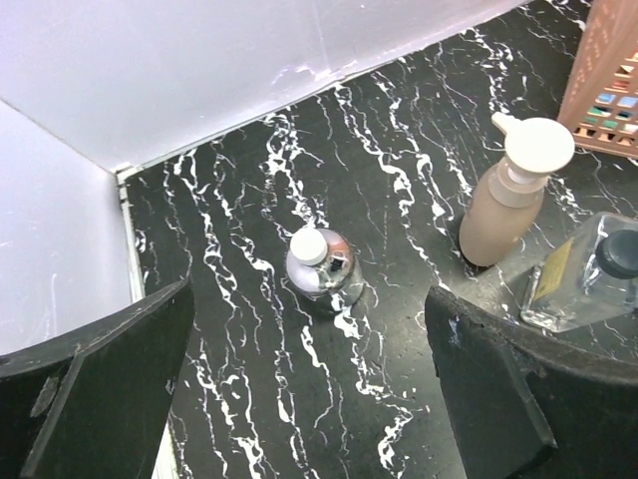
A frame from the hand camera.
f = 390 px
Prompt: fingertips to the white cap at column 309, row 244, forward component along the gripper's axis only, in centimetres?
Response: 14.2 cm

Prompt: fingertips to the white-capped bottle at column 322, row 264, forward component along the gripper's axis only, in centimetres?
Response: 14.1 cm

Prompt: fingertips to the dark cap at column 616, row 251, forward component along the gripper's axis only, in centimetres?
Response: 9.7 cm

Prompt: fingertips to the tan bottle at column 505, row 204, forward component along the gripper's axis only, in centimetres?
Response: 17.1 cm

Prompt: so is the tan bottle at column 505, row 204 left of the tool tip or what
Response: no

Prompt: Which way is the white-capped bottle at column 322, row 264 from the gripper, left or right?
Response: right

